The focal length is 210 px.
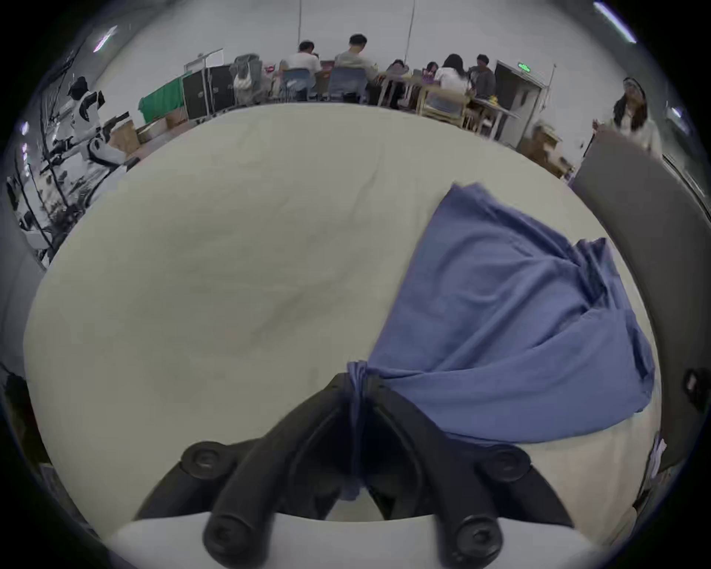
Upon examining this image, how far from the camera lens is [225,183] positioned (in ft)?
0.79

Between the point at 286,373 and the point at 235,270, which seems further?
the point at 235,270

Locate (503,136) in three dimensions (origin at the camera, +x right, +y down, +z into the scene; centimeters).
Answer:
(433.1, -435.4, 410.1)

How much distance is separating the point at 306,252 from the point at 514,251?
0.25 metres

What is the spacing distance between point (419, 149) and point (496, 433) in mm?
476

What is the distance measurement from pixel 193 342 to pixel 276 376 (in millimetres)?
71

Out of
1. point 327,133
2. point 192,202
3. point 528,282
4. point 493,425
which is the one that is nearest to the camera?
point 493,425

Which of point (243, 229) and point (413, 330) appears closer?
point (413, 330)

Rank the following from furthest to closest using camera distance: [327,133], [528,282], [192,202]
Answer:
[327,133], [192,202], [528,282]

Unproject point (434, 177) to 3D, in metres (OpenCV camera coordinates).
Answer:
(0.124, -0.170, 0.289)

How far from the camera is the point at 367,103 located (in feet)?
7.52

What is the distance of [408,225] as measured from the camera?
0.689 feet

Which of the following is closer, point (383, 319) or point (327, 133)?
point (383, 319)

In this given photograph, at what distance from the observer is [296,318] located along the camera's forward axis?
0.14 meters

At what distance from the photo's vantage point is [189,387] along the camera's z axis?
0.10 metres

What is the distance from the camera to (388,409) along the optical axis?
0.317 feet

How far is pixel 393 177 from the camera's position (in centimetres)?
27.2

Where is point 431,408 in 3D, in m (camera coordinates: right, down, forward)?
(0.056, 0.090, 0.132)

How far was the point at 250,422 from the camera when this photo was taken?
0.10m

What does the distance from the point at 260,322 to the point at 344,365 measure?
6.5 cm

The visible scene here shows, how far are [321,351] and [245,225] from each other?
15.1cm

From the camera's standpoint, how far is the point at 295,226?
0.20 meters

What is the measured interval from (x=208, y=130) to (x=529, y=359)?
0.97 metres
